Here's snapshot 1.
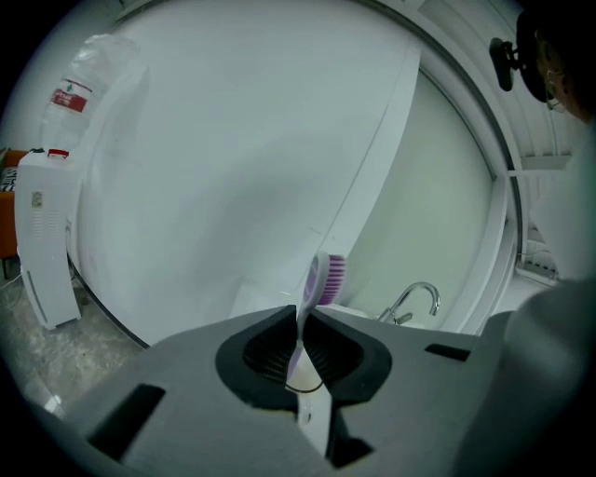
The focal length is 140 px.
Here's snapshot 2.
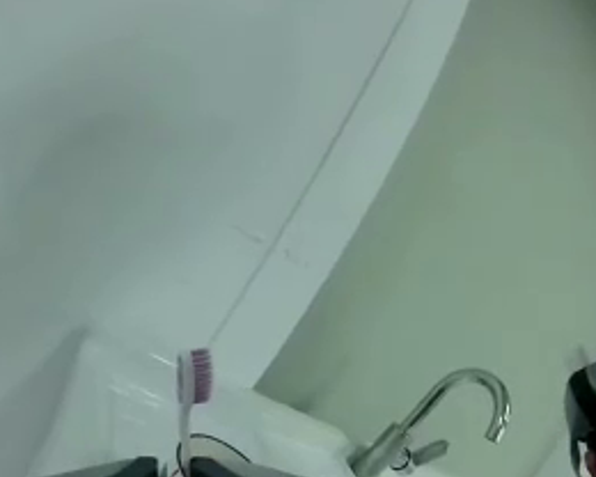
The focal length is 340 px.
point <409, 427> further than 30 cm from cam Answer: Yes.
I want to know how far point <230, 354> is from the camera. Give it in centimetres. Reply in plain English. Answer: I'd estimate 45.9 cm.
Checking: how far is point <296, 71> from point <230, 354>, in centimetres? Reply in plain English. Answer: About 39.2 cm apart.
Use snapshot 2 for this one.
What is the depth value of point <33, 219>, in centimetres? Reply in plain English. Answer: Approximately 33.7 cm.
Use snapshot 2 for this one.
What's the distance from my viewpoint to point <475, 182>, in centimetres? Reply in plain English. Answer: The depth is 82.3 cm.
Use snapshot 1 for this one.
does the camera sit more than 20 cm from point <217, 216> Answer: Yes.
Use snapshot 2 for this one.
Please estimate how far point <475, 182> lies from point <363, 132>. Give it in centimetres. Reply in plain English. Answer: Looks like 44.9 cm.
